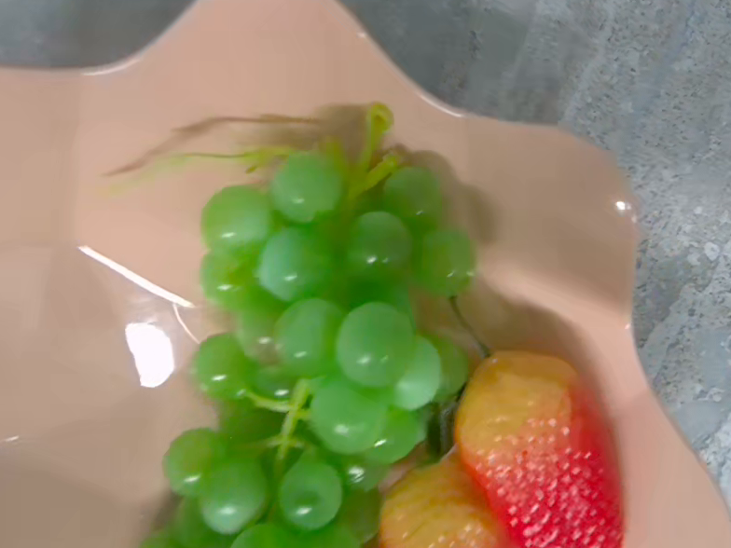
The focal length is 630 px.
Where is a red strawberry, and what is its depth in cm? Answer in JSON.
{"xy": [535, 442], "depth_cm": 16.6}
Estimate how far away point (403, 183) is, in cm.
17.5
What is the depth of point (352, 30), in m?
0.165
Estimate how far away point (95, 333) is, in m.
0.203
